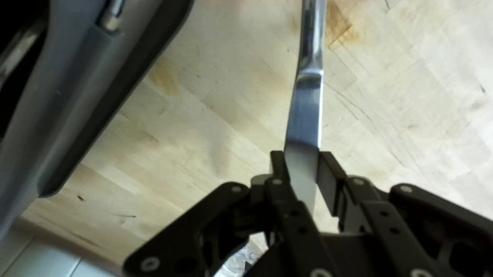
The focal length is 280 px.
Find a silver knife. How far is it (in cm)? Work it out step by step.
Location: (307, 112)
Edge pixels: (290, 105), (322, 108)
Size in the image = sqrt((322 - 290)**2 + (108 - 105)**2) = 32 px
True size ~ 1.7 cm
Distance from the camera = focal length * true size / size in the image = 280 * 1.7 / 32 = 14.9 cm
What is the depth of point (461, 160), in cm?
28.4
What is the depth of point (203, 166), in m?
0.313
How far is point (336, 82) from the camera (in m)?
0.248
